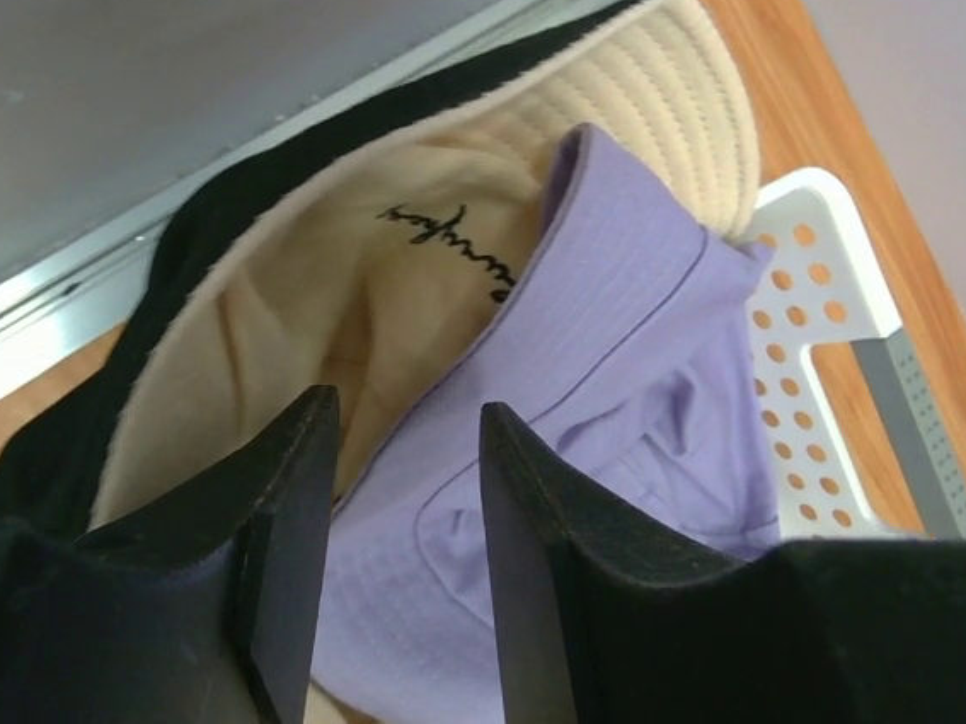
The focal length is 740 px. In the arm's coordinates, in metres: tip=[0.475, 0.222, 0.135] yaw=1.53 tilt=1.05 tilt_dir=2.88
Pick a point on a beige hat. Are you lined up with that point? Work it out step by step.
Beige hat: at (358, 283)
Where the gripper would land, going straight down: (389, 414)
Offset right in the picture ≈ -0.007 m
Offset up in the picture ≈ 0.029 m
Picture right, in the arm's axes = (cos(yaw), sin(yaw)) = (cos(1.53), sin(1.53)) = (0.041, 0.999)
Picture up, in the arm's axes = (-sin(yaw), cos(yaw)) = (-0.999, 0.041)
Move = offset right × picture right + offset up × picture up = -0.007 × (0.041, 0.999) + 0.029 × (-0.999, 0.041) = (-0.029, -0.006) m
Target = tip + move = (0.475, 0.222) + (-0.029, -0.006) = (0.446, 0.216) m
Distance to move = √((-0.029)² + (-0.006)²) = 0.030 m
Lined up (within 0.02 m)? 0.030 ≥ 0.02, so no
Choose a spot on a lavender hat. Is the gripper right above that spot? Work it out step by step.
Lavender hat: at (598, 368)
Where the gripper would land, going straight down: (389, 414)
Offset right in the picture ≈ 0.053 m
Offset up in the picture ≈ 0.011 m
Picture right, in the arm's axes = (cos(yaw), sin(yaw)) = (cos(1.53), sin(1.53)) = (0.041, 0.999)
Picture up, in the arm's axes = (-sin(yaw), cos(yaw)) = (-0.999, 0.041)
Move = offset right × picture right + offset up × picture up = 0.053 × (0.041, 0.999) + 0.011 × (-0.999, 0.041) = (-0.009, 0.053) m
Target = tip + move = (0.475, 0.222) + (-0.009, 0.053) = (0.466, 0.275) m
Distance to move = √((-0.009)² + 0.053²) = 0.054 m
Lined up (within 0.02 m)? 0.054 ≥ 0.02, so no
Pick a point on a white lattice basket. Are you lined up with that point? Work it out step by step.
White lattice basket: at (854, 317)
Where the gripper would land, going straight down: (389, 414)
Offset right in the picture ≈ 0.177 m
Offset up in the picture ≈ 0.036 m
Picture right, in the arm's axes = (cos(yaw), sin(yaw)) = (cos(1.53), sin(1.53)) = (0.041, 0.999)
Picture up, in the arm's axes = (-sin(yaw), cos(yaw)) = (-0.999, 0.041)
Move = offset right × picture right + offset up × picture up = 0.177 × (0.041, 0.999) + 0.036 × (-0.999, 0.041) = (-0.029, 0.178) m
Target = tip + move = (0.475, 0.222) + (-0.029, 0.178) = (0.446, 0.400) m
Distance to move = √((-0.029)² + 0.178²) = 0.180 m
Lined up (within 0.02 m)? 0.180 ≥ 0.02, so no
